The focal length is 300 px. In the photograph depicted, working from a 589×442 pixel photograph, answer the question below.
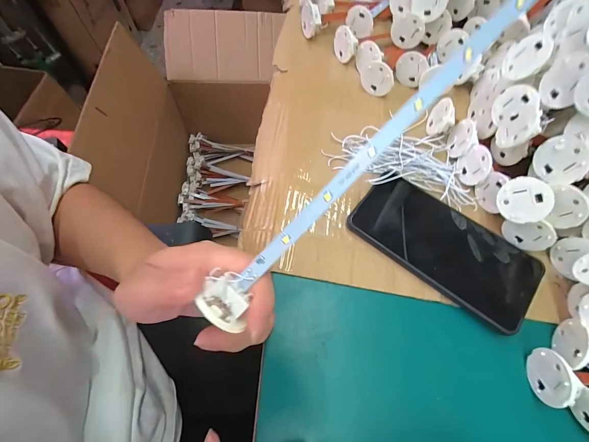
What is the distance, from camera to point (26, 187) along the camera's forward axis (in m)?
0.24

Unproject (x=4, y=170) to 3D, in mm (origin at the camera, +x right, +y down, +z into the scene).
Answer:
(-217, -38, 223)

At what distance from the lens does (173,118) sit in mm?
1069

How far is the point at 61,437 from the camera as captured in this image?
0.831ft

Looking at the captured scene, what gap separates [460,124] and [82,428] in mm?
477

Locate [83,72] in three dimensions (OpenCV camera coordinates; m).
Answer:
(-0.862, -0.609, 1.222)

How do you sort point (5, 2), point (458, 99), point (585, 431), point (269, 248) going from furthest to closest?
point (5, 2), point (458, 99), point (585, 431), point (269, 248)

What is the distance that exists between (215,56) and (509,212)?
107.1 centimetres

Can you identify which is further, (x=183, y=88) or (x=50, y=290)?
(x=183, y=88)

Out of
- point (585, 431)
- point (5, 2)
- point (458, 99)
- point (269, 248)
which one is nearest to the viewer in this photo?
point (269, 248)

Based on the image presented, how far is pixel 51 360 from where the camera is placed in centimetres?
25.0

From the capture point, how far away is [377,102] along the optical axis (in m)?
0.36

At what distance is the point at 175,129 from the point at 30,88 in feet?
1.34

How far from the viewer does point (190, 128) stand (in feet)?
3.62

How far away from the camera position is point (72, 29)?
3.516ft

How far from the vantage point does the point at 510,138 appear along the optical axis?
0.26 m

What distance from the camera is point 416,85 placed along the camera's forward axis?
360 millimetres

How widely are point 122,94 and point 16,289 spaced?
96.2 cm

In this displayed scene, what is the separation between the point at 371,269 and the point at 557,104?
0.20m

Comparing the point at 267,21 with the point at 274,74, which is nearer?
the point at 274,74

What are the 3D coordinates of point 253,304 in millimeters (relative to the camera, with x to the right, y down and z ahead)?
(-23, 48, 169)

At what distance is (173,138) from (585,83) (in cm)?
113.5

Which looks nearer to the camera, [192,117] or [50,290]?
[50,290]
